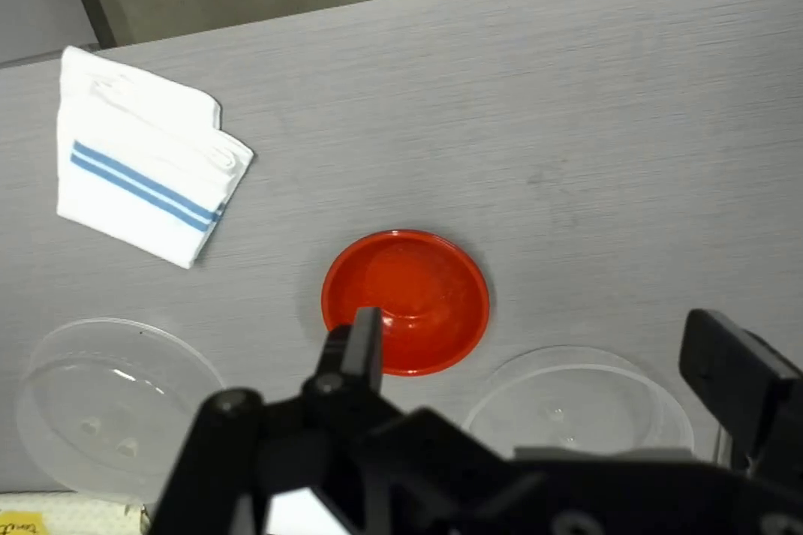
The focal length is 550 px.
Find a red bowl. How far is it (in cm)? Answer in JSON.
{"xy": [401, 271], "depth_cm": 57.0}
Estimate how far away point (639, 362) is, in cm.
62.4
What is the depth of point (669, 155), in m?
0.511
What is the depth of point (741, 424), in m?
0.133
